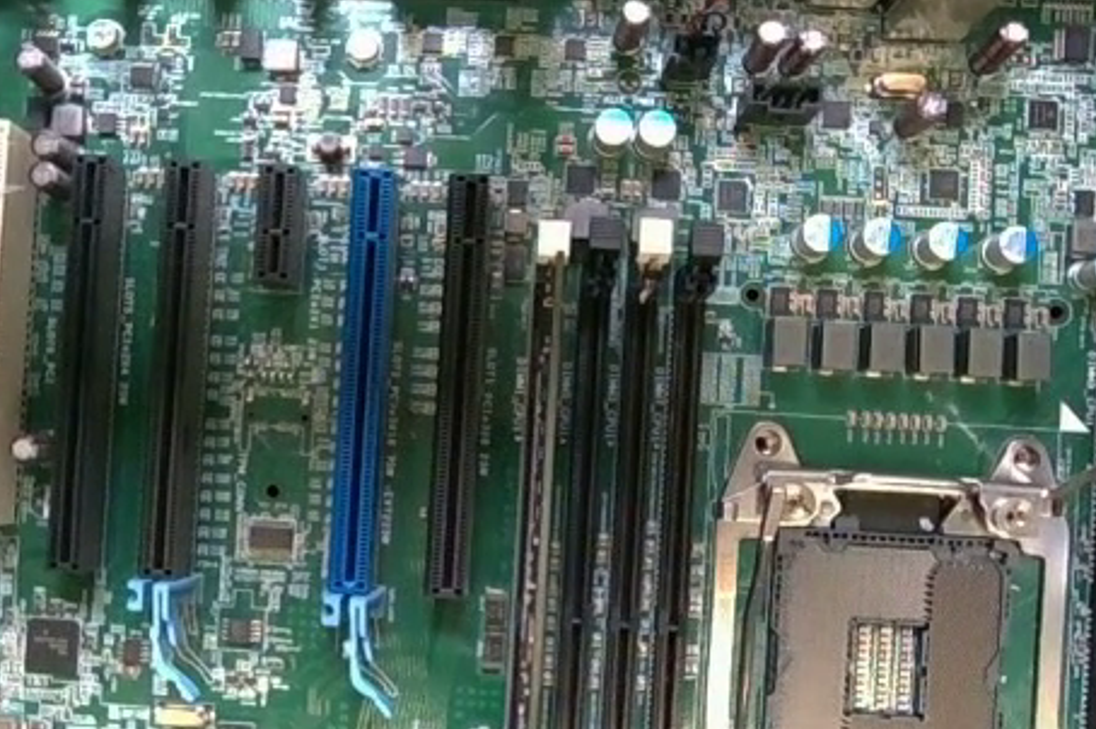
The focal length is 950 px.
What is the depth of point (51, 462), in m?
0.205
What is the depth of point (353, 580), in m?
0.203
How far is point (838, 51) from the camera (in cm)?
21.0
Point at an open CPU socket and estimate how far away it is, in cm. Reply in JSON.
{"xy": [889, 665], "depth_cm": 20.6}
